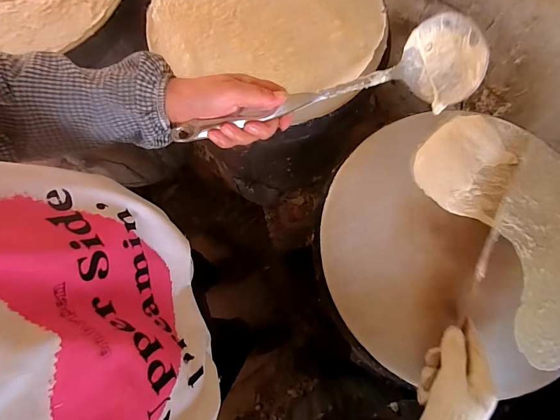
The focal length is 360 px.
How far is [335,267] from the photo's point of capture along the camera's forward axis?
1.605ft

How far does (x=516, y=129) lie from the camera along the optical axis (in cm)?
50.6

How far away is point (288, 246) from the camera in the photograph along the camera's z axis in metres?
1.030

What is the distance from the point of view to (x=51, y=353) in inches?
8.79

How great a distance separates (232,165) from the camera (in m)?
0.793

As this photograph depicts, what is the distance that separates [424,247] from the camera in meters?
0.472

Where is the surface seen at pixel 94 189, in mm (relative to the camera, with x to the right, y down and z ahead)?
(-164, -19, 332)

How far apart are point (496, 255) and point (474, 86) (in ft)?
0.768

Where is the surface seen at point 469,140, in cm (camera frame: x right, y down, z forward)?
(27.8, -10.1, 49.9)

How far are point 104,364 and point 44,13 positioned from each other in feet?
1.999

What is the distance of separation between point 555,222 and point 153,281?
1.702ft

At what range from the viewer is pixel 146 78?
13.39 inches

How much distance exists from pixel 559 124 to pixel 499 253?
1.182 ft

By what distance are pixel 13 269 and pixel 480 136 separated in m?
0.547

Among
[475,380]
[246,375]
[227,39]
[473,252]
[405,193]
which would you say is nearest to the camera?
[475,380]

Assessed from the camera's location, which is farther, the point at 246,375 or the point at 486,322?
the point at 246,375

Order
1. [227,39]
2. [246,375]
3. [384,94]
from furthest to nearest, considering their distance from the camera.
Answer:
[246,375], [384,94], [227,39]

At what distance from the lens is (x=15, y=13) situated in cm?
60.6

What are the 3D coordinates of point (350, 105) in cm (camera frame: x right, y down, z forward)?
(11.4, -16.7, 55.7)

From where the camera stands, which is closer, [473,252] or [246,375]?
[473,252]

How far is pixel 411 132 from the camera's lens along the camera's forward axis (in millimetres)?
517

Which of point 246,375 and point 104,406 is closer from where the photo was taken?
point 104,406

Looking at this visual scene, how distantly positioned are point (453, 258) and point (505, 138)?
0.208 metres
